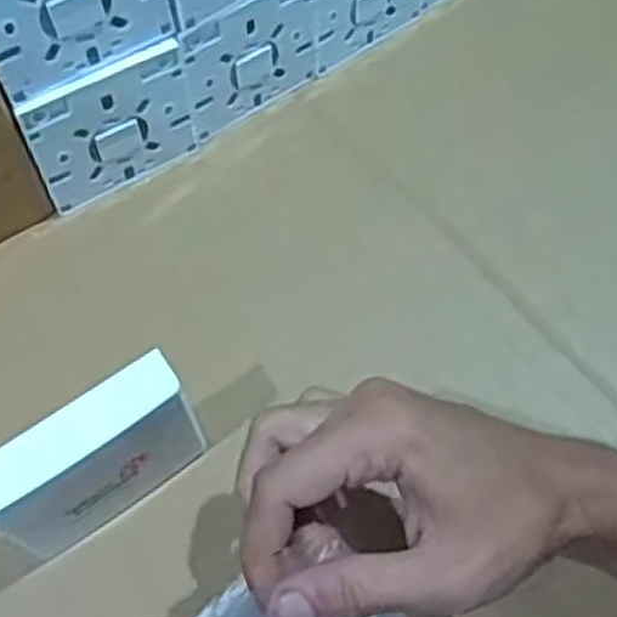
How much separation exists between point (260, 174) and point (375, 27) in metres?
0.132

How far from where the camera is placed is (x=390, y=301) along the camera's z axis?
0.468 metres

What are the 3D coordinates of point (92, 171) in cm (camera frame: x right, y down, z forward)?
(-11.6, -7.5, 48.1)

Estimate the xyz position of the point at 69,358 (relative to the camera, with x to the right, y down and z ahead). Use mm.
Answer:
(-121, 25, 464)

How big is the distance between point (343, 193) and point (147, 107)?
11.6cm

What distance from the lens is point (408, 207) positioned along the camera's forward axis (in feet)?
1.612

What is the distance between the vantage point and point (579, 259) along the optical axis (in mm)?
467

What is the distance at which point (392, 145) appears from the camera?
513mm

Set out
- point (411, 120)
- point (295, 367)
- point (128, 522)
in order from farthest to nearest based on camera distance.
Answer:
point (411, 120), point (295, 367), point (128, 522)

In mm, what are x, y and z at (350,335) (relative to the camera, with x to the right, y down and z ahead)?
(23, 13, 461)

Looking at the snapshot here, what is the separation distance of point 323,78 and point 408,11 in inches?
2.85

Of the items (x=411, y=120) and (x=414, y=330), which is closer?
(x=414, y=330)

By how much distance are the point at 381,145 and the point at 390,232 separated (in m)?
0.062

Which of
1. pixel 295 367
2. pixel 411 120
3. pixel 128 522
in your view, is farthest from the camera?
pixel 411 120

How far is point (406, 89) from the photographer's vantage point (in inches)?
21.20

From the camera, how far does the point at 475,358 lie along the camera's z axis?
0.457 meters

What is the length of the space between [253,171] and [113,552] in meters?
0.212

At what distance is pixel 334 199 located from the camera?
1.615ft

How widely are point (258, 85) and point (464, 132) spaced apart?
0.126m

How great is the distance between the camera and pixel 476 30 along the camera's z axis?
0.553 metres

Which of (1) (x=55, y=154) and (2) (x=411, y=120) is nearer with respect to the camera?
(1) (x=55, y=154)

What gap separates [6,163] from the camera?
44.4 cm

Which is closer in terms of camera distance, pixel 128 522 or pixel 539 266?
pixel 128 522
